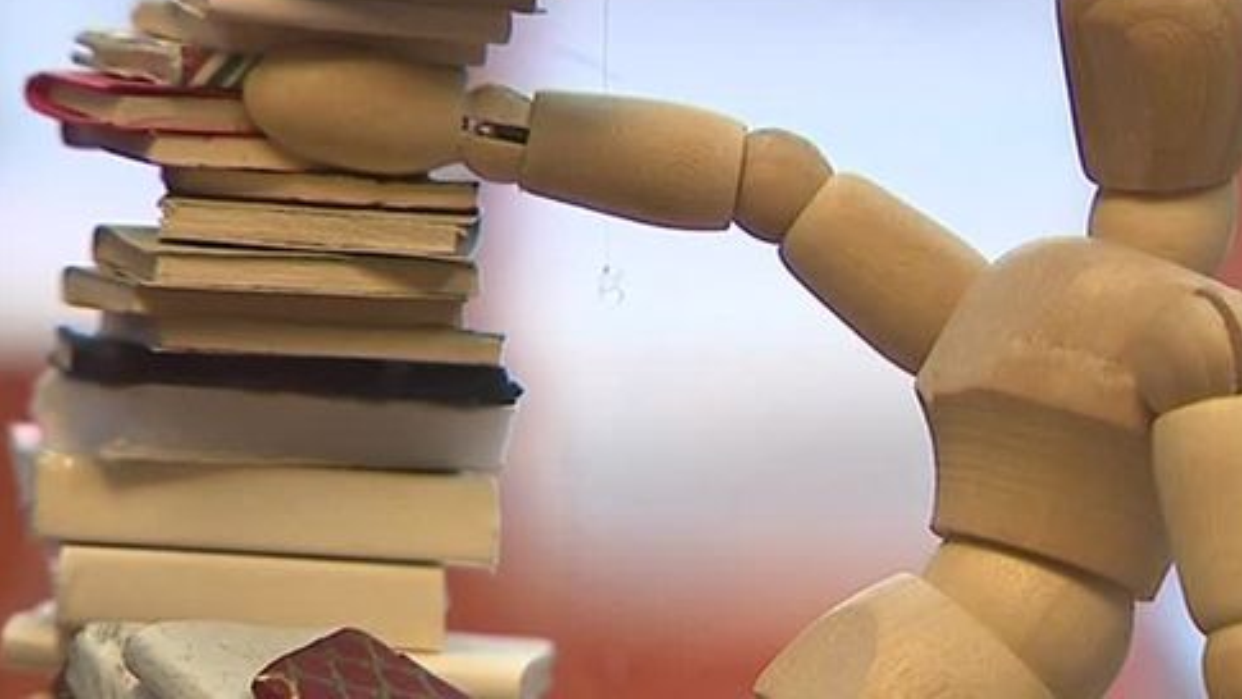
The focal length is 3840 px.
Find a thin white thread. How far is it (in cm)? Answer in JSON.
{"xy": [608, 267], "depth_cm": 66.8}
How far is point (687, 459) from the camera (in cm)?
71.6
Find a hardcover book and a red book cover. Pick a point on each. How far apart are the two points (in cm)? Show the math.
Hardcover book: pixel (265, 426), depth ~ 55.5 cm
Red book cover: pixel (137, 103), depth ~ 54.3 cm
Difference across the image ~ 4.9 cm
Depth difference = 55.5 - 54.3 = 1.2 cm
Distance = sqrt(difference across the image**2 + depth difference**2) = sqrt(4.9**2 + 1.2**2) = 5.0 cm
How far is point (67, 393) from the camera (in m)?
0.562
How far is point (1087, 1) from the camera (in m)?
0.489
